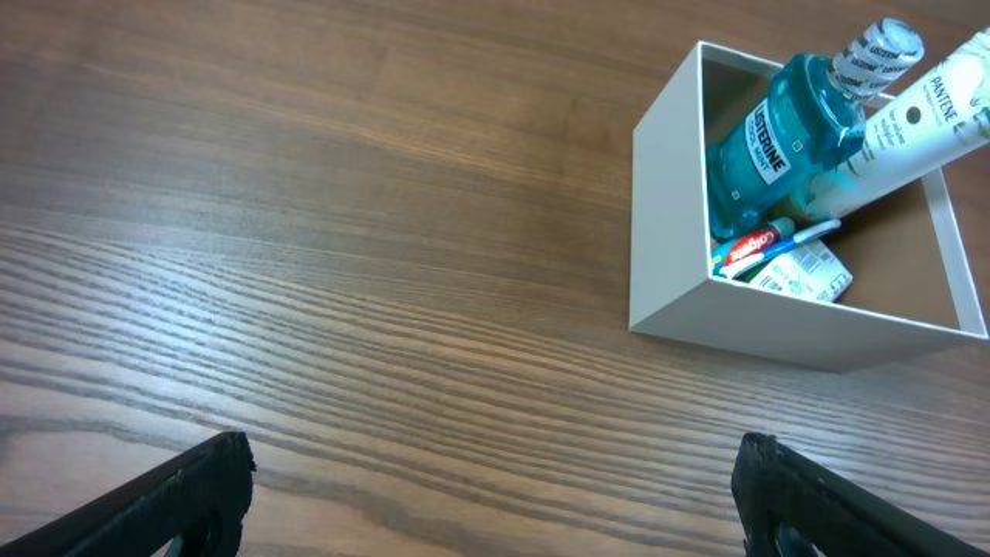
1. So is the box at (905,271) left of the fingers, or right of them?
right
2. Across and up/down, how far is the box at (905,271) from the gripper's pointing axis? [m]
0.292 m right, 0.078 m down
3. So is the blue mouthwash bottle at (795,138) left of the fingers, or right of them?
right
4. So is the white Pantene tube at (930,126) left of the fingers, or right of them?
right
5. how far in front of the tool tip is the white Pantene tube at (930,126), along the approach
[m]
about 0.250 m
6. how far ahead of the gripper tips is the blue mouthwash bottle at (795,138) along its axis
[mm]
about 249 mm
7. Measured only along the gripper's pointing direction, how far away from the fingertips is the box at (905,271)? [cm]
about 25.0 cm
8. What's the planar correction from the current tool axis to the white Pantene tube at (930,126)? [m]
0.271 m right, 0.022 m up
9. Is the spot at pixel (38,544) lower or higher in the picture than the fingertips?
lower
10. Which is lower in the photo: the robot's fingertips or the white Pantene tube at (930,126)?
the robot's fingertips
